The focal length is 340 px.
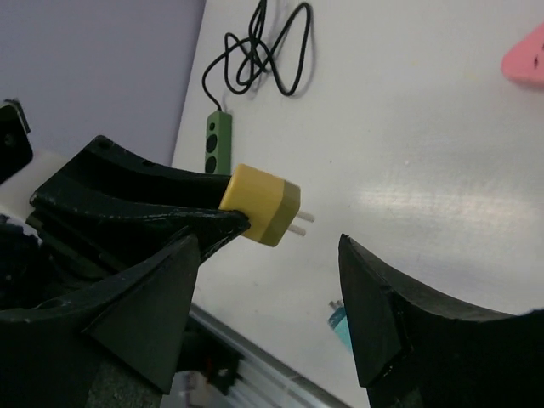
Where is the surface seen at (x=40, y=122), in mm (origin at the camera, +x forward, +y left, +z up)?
(641, 463, 154)

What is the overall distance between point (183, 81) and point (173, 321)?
82.2 cm

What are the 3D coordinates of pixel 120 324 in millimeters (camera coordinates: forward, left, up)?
(78, 37, -29)

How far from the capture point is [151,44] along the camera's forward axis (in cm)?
77.2

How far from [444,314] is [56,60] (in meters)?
0.809

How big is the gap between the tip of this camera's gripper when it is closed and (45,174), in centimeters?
16.4

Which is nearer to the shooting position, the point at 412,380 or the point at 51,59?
the point at 412,380

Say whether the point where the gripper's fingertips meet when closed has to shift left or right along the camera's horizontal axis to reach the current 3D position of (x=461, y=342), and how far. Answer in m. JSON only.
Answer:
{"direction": "right", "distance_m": 0.031}

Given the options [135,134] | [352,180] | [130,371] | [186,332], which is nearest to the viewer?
[130,371]

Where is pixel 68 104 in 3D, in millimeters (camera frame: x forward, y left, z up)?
(670, 426, 199)

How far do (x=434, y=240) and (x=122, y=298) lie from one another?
0.322m

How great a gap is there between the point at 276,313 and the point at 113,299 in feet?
1.399

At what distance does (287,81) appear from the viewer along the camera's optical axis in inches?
21.53

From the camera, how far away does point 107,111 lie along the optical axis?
72.1 cm

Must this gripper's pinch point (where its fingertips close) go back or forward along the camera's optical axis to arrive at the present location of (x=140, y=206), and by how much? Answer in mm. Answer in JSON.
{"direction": "forward", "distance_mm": 55}

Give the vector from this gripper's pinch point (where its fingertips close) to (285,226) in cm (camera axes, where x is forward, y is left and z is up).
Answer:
(6.3, -0.9, 0.3)

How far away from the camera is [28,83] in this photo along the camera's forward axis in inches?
24.57

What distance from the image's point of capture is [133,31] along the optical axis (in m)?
0.743

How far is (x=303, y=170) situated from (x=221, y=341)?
1.018ft

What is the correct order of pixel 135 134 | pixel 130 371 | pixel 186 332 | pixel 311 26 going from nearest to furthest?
pixel 130 371 < pixel 311 26 < pixel 186 332 < pixel 135 134

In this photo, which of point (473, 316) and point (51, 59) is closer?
point (473, 316)

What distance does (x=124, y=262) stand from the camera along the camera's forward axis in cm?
21.3

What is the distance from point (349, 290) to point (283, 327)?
377mm

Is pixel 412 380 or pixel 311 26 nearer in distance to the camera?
pixel 412 380

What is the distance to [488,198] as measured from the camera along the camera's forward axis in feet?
1.006

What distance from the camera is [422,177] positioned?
1.170 ft

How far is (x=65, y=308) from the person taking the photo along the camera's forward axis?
7.0 centimetres
